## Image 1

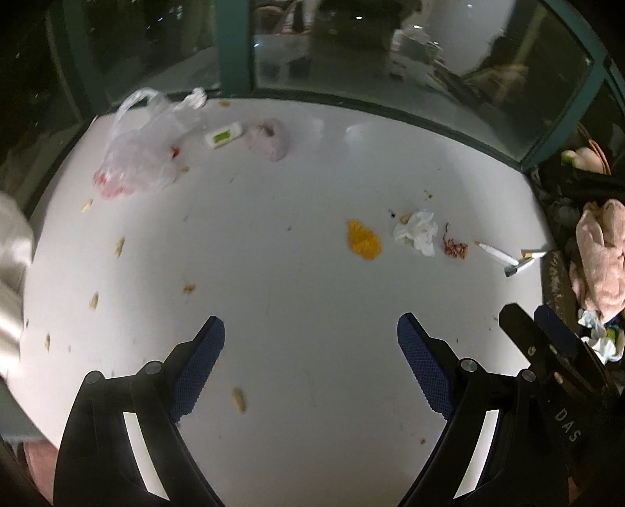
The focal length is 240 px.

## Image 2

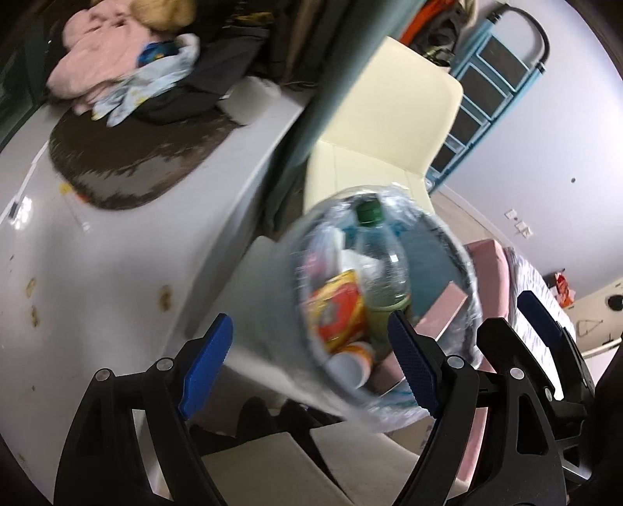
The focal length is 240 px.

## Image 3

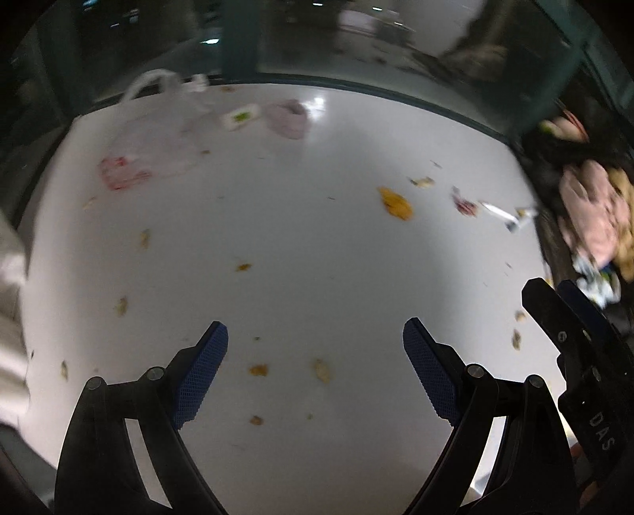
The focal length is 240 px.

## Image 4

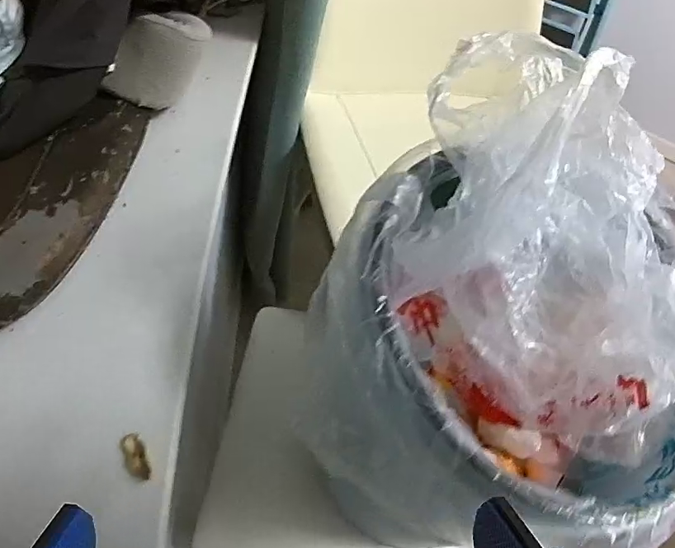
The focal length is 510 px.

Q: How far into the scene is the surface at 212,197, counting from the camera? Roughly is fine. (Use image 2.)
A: Looks like 31 cm.
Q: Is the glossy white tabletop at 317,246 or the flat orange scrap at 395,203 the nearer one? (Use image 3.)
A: The glossy white tabletop.
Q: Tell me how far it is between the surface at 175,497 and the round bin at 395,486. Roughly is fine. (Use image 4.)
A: Just about 13 cm.
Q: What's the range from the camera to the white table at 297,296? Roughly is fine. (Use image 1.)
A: 28 cm.
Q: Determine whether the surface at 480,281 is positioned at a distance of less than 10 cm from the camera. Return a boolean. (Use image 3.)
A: False
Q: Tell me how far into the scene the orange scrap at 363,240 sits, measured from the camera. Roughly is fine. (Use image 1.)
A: 32 cm or so.
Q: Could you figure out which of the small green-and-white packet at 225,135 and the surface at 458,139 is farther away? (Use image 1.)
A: It's the surface at 458,139.
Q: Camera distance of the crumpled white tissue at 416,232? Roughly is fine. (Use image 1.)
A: Approximately 31 cm.
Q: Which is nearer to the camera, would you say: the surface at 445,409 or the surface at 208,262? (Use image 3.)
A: The closer one is the surface at 445,409.
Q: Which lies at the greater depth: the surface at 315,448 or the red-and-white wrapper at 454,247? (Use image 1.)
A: The red-and-white wrapper at 454,247 is the more distant one.
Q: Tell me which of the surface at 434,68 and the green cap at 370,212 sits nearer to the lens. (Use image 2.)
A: The green cap at 370,212 is closer.
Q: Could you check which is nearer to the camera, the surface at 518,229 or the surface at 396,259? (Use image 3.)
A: The surface at 396,259 is closer.
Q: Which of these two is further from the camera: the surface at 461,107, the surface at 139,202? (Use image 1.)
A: It would be the surface at 461,107.
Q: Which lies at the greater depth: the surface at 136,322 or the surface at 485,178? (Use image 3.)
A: I'd go with the surface at 485,178.
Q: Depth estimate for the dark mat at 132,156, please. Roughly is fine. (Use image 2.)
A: It's roughly 25 cm from the lens.
